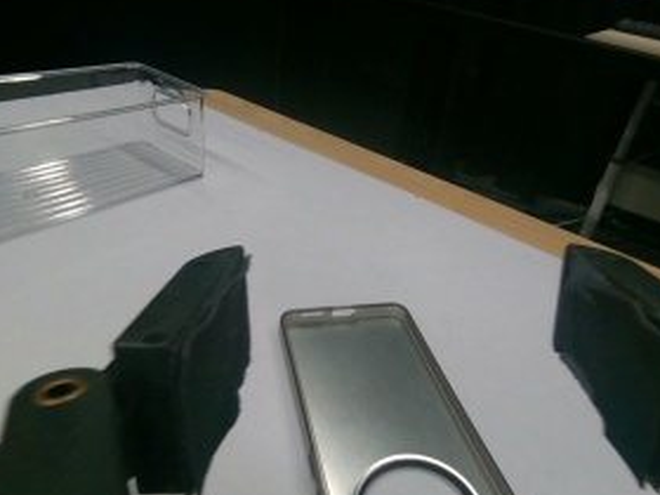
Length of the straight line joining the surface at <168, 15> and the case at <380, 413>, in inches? 47.5
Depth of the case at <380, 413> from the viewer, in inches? 10.0
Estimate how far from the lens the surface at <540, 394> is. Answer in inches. 10.8
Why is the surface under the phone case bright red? It isn't red; it's white.
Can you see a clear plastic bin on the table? Yes, on the left.
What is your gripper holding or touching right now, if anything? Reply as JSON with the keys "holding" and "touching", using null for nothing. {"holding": null, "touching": null}
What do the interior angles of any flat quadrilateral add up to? The interior angles of a flat quadrilateral add up to 360 degrees.
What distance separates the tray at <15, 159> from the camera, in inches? 13.3
